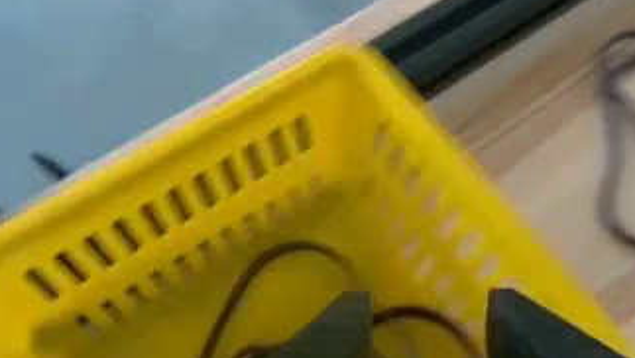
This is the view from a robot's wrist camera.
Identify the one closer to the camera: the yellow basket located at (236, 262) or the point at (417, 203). The point at (417, 203)
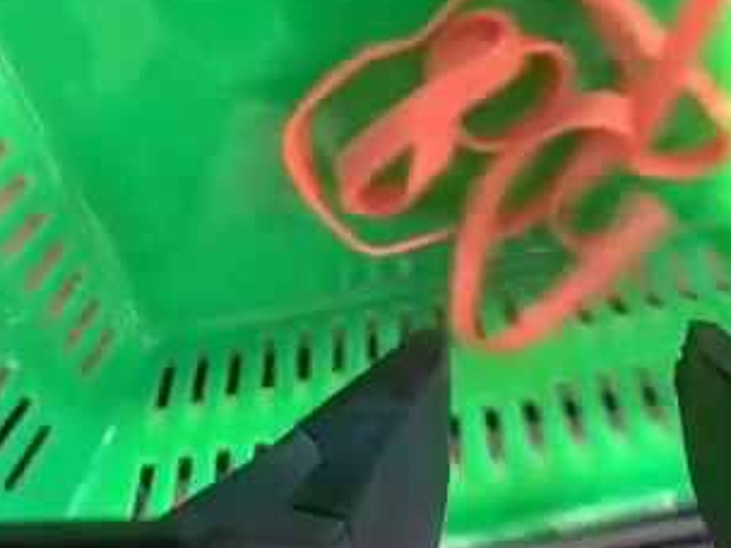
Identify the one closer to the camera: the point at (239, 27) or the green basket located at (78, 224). The point at (239, 27)
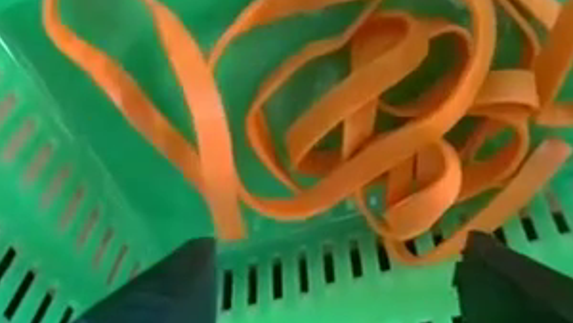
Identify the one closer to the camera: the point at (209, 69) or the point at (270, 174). The point at (209, 69)
